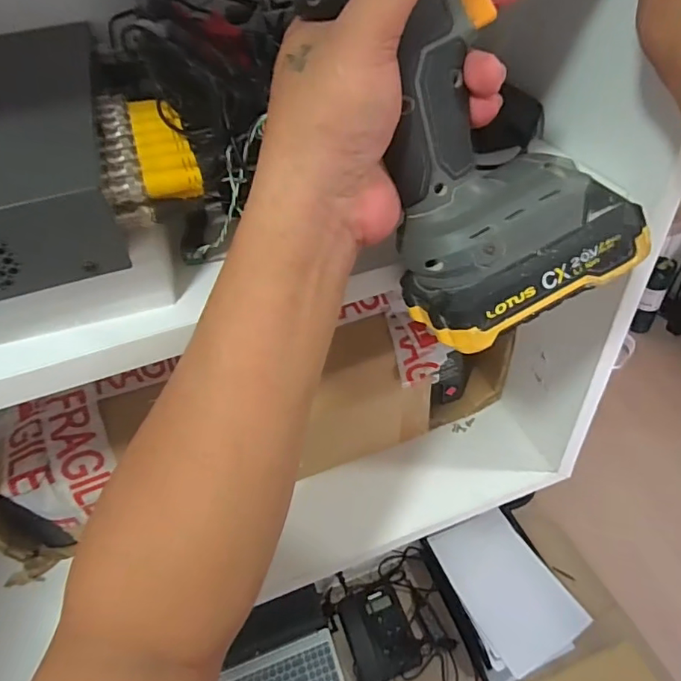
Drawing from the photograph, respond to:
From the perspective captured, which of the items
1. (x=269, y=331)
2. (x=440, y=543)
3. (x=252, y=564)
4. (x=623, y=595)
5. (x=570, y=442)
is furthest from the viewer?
(x=623, y=595)

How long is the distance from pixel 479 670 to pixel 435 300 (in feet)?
4.145

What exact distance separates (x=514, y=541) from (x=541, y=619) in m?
0.175

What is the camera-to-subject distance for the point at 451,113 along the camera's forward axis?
237mm

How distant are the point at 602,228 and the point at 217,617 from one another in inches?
10.56

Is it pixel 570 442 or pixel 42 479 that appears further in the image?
pixel 570 442

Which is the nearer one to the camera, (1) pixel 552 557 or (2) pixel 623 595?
(1) pixel 552 557

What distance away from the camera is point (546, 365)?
1.608 ft

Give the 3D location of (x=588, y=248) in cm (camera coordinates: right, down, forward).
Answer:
(11.6, -4.3, 24.5)

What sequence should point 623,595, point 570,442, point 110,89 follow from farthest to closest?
point 623,595
point 570,442
point 110,89

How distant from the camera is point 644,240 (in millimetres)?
251

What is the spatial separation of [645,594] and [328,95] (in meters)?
2.216

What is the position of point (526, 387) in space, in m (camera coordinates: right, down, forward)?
(0.193, 0.049, 0.542)

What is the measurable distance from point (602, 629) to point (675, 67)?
140.4 cm

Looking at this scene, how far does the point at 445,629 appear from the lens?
1.262 metres

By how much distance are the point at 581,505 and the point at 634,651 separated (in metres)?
0.897

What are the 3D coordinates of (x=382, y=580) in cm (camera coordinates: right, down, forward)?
(10.8, 61.7, 133.9)

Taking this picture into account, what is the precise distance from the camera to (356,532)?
0.501 meters

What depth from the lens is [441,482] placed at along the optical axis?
1.771 ft

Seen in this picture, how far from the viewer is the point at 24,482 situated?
1.378 feet

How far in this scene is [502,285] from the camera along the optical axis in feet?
0.795

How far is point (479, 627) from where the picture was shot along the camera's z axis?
1207 millimetres

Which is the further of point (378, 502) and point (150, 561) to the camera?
point (378, 502)
